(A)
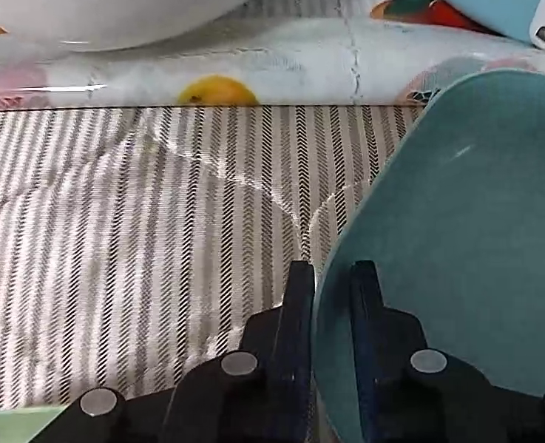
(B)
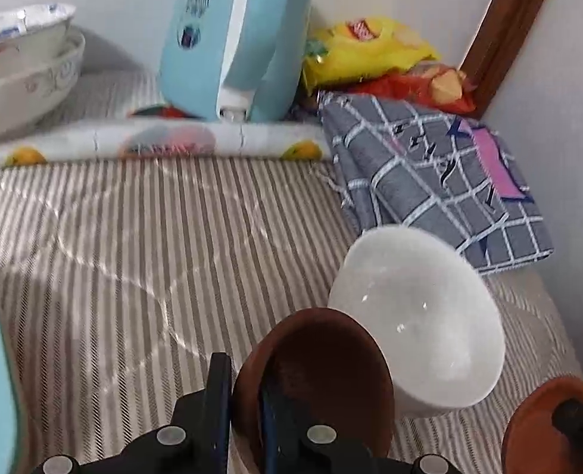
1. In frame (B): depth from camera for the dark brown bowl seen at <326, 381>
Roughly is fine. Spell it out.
Thirteen centimetres
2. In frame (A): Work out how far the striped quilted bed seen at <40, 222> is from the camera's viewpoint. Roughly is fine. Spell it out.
Nineteen centimetres
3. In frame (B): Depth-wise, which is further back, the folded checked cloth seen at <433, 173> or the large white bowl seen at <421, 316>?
The folded checked cloth
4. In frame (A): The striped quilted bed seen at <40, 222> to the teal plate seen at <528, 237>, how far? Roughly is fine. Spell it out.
Twenty centimetres
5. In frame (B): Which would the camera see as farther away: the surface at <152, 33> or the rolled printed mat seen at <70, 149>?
The surface at <152, 33>
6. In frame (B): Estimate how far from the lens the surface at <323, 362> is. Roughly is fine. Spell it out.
Thirteen centimetres
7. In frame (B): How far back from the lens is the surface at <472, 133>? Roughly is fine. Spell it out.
Thirty-nine centimetres
